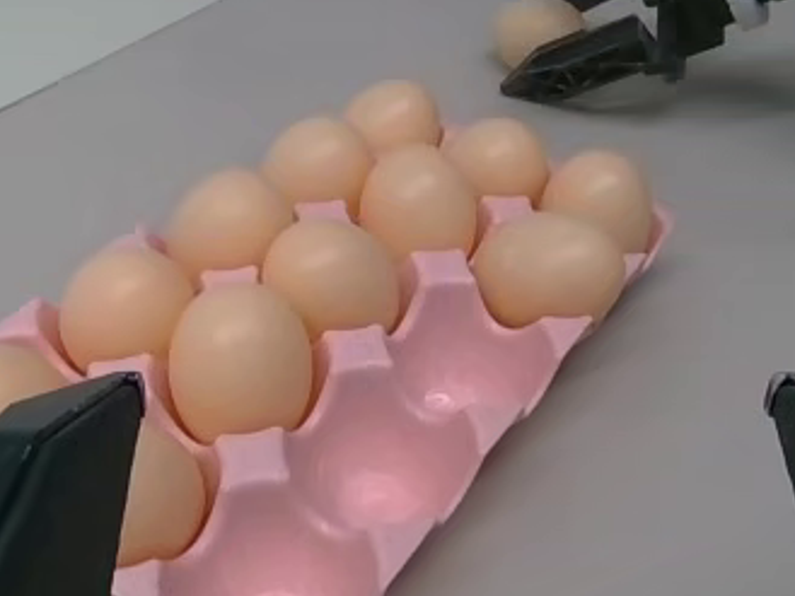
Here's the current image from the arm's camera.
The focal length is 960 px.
From where the picture was taken, the egg at x=240, y=355 is about 9in away.
